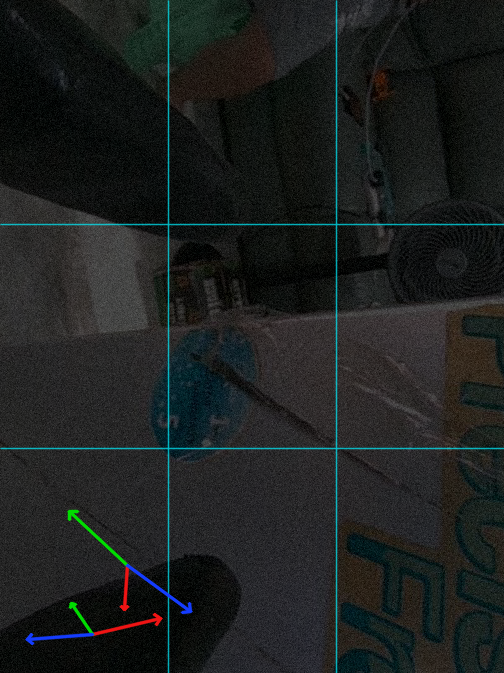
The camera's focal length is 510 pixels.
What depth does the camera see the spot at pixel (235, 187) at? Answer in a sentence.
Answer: The distance between the lens and the spot at pixel (235, 187) is 9.2 cm.
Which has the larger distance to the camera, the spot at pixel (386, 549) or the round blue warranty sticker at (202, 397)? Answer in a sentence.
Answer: Between the spot at pixel (386, 549) and the round blue warranty sticker at (202, 397), the more distant from the lens is the round blue warranty sticker at (202, 397).
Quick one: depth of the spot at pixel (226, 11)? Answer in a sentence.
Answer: The depth of the spot at pixel (226, 11) is 114.7 cm.
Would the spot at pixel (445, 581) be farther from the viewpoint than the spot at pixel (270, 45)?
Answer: Nope.
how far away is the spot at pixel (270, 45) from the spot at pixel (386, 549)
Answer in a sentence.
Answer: The vector from the spot at pixel (386, 549) to the spot at pixel (270, 45) has a length of 102.8 cm.
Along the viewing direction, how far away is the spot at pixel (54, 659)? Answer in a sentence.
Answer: In this image, the depth of the spot at pixel (54, 659) is roughly 6.9 cm.
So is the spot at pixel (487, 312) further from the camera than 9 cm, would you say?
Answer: Yep.
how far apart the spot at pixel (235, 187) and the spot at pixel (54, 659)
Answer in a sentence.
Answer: The vector from the spot at pixel (235, 187) to the spot at pixel (54, 659) has a length of 8.0 cm.
